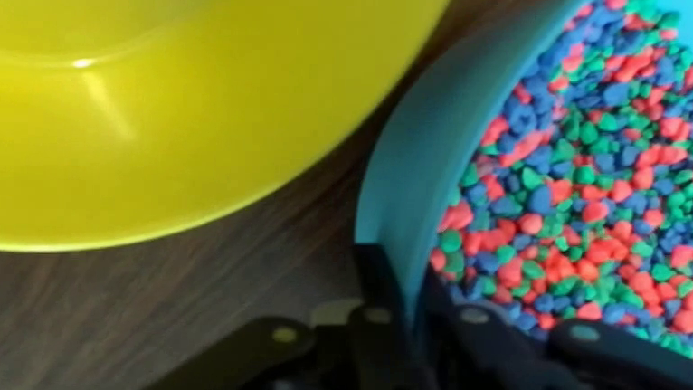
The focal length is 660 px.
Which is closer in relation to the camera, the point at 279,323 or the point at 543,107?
the point at 279,323

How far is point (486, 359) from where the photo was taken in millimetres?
114

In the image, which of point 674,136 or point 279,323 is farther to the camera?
point 674,136

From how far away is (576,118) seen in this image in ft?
0.806

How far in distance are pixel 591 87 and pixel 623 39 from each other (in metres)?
0.018

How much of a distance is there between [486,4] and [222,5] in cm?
9.9

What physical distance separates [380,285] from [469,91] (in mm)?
50

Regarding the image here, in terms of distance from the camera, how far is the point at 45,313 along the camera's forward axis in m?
0.191

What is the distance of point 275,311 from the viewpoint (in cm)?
23.3

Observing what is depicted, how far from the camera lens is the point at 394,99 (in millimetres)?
230

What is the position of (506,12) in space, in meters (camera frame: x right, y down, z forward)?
(0.055, -0.064, 0.243)

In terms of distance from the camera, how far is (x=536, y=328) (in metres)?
0.245

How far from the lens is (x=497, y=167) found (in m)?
0.238

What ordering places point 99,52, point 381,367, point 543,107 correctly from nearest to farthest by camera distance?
point 381,367
point 99,52
point 543,107

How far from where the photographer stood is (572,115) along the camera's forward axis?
0.245m

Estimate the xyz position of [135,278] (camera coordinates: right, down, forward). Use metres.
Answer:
(-0.067, 0.026, 0.203)

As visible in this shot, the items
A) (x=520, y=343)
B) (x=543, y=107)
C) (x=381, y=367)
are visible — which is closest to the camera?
(x=381, y=367)

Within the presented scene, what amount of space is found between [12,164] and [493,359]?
103 millimetres

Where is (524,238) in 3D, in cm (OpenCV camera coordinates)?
(6.2, 1.6, 24.2)

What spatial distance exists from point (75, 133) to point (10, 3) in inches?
1.62

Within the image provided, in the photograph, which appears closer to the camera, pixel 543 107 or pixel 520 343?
pixel 520 343

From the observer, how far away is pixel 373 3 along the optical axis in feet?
0.512

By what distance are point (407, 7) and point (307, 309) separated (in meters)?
0.125
